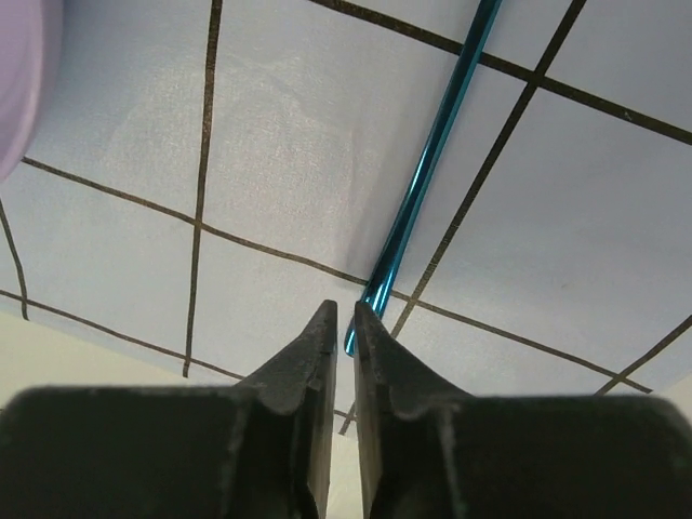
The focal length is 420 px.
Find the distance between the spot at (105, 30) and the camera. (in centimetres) 11.7 centimeters.
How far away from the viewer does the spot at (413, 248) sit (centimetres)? 14.1 centimeters.
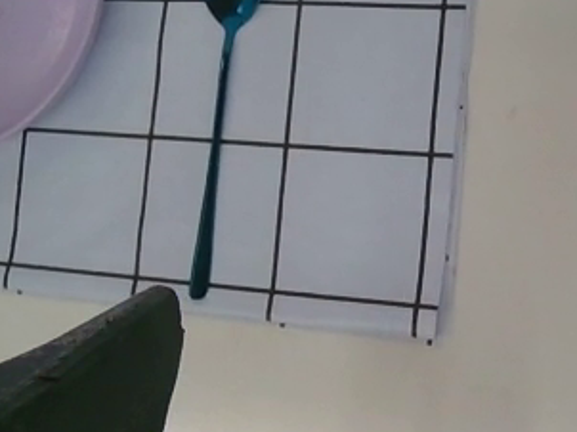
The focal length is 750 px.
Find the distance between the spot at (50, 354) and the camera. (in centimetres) 11.2 centimeters.
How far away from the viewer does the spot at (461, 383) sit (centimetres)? 38.6 centimeters.
